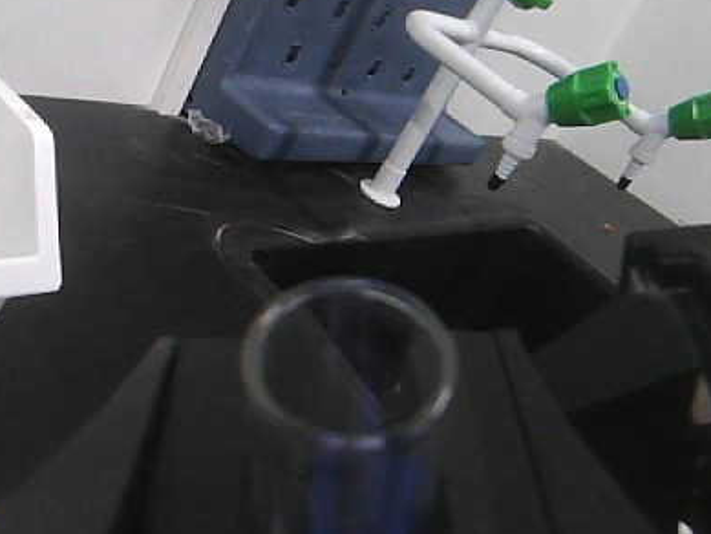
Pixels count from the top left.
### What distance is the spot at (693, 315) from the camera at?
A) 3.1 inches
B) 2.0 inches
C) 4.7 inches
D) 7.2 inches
D

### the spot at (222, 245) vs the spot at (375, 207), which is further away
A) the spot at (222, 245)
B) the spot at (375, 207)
B

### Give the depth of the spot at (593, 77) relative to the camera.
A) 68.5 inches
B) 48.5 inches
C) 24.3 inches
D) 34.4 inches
C

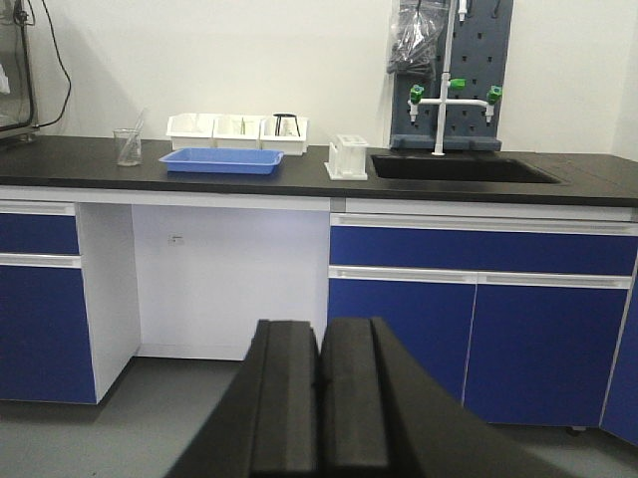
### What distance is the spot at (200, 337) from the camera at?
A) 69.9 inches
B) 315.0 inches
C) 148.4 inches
A

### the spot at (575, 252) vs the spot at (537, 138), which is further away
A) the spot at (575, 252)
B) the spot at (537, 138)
B

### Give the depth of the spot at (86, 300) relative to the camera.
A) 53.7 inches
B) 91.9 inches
A

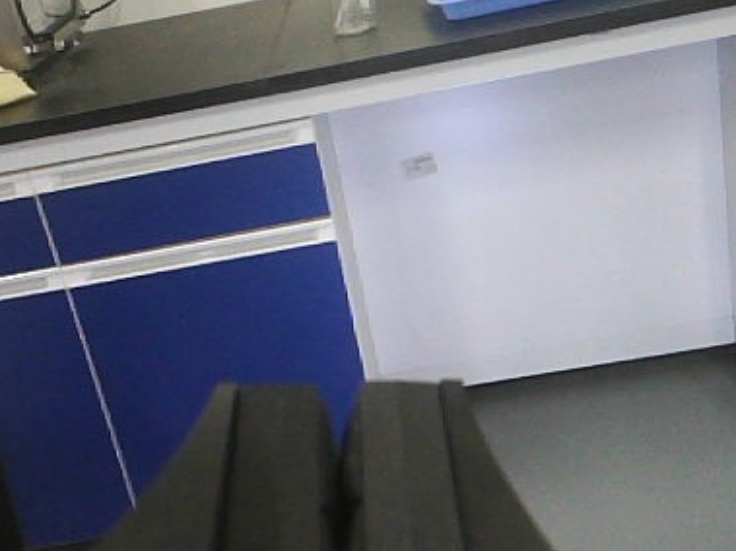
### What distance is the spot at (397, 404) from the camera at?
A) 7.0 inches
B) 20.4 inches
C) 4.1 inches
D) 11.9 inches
C

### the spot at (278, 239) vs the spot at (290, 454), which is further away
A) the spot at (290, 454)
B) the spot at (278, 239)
B

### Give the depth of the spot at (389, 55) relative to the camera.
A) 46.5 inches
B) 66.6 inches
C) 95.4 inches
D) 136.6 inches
A

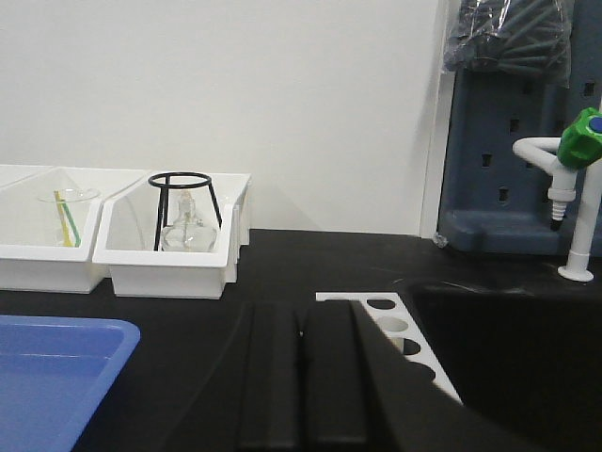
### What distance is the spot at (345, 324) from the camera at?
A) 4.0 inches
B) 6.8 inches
A

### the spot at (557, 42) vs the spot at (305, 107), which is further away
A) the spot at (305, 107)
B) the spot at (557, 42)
A

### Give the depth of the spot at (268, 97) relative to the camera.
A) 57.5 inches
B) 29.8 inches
B

